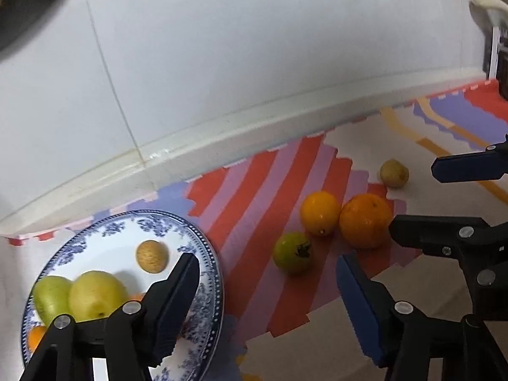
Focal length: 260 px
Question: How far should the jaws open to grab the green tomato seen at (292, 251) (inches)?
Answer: Roughly 1.0 inches.

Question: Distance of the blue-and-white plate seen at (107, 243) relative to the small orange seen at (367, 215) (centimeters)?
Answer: It comes to 24.5 centimeters.

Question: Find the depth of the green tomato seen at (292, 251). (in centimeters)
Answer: Estimated at 17.1 centimeters.

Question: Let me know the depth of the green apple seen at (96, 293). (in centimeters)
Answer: Close to 13.9 centimeters.

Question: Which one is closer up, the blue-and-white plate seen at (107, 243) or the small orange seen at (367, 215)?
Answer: The small orange is in front.

